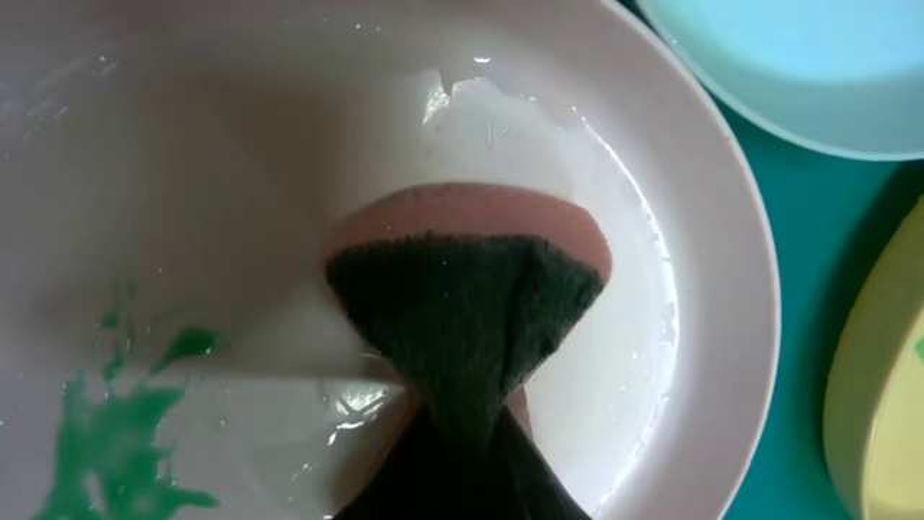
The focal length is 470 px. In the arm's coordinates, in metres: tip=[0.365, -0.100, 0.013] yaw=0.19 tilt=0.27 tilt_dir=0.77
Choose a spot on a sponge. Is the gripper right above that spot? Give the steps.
Sponge: pixel (462, 318)
Spot straight below the gripper: (446, 390)
Error right in the picture ≈ -0.002 m
Error up in the picture ≈ 0.028 m
Picture right, in the arm's axes = (cos(yaw), sin(yaw)) = (cos(0.19), sin(0.19)) = (0.982, 0.189)
Picture up, in the arm's axes = (-sin(yaw), cos(yaw)) = (-0.189, 0.982)
Move = error right × picture right + error up × picture up = -0.002 × (0.982, 0.189) + 0.028 × (-0.189, 0.982) = (-0.007, 0.027) m
Goal = tip + move = (0.365, -0.100) + (-0.007, 0.027) = (0.358, -0.073) m
Length of the move = √((-0.007)² + 0.027²) = 0.028 m
Lined up (within 0.02 m)? 0.028 ≥ 0.02, so no
